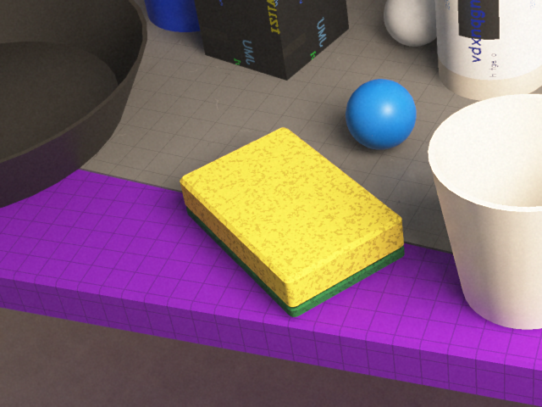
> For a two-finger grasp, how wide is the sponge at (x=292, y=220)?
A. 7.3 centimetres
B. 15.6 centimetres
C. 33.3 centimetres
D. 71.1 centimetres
A.
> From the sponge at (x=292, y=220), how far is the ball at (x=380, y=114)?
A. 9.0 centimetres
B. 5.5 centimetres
A.
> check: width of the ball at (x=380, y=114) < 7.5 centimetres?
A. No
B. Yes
B.
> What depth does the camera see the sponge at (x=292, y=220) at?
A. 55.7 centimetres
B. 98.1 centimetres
A.
